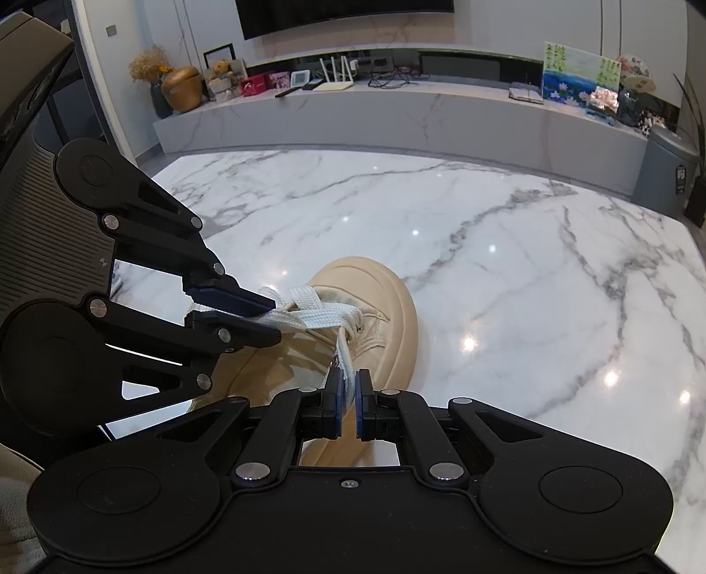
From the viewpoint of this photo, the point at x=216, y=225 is 45.9 cm away.
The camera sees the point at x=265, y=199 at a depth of 48.9 cm.
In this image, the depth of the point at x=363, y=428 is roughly 9.5 cm.
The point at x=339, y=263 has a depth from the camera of 26.8 cm.
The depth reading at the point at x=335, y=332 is 19.4 cm.
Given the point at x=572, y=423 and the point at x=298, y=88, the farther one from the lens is the point at x=298, y=88.
